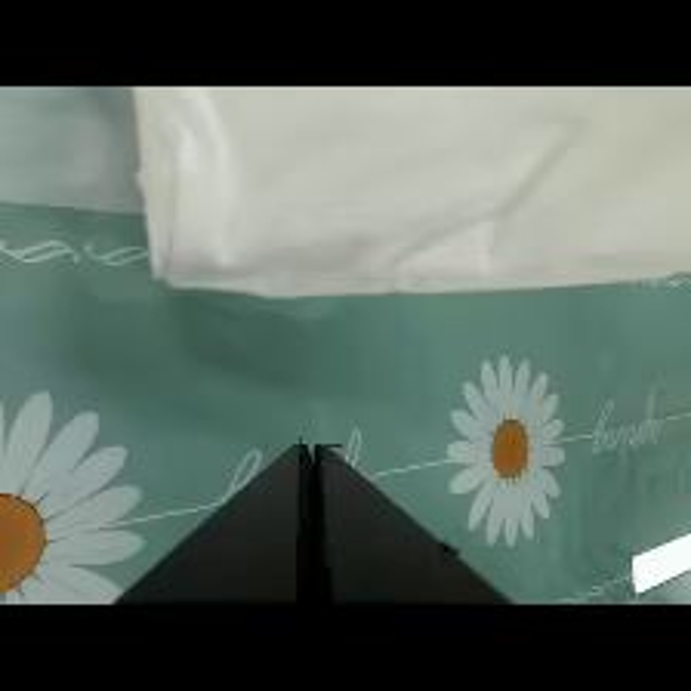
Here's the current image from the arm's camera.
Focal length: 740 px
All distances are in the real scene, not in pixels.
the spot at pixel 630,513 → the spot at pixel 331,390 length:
11.9 inches
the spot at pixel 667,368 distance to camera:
23.6 inches
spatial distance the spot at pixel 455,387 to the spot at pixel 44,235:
9.8 inches
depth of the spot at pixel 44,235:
11.8 inches
